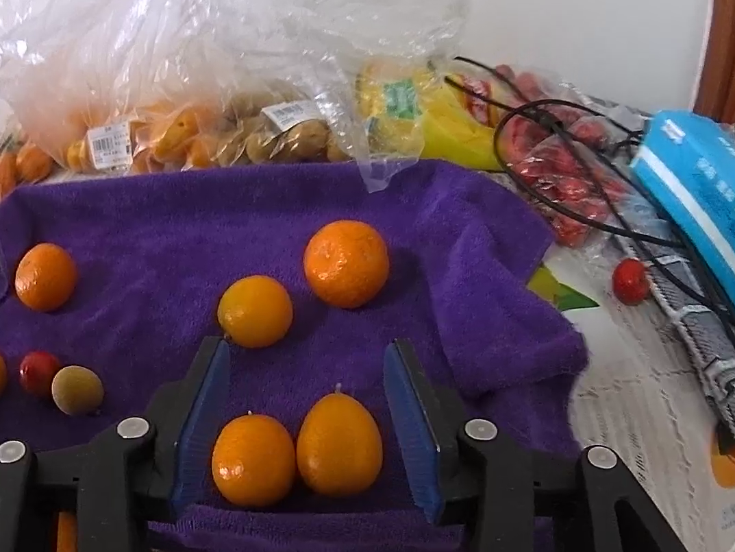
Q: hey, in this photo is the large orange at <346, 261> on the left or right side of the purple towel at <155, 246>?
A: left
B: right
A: B
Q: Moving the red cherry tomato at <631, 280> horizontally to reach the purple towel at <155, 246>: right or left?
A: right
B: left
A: B
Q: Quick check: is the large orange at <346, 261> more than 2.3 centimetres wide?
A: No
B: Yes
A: B
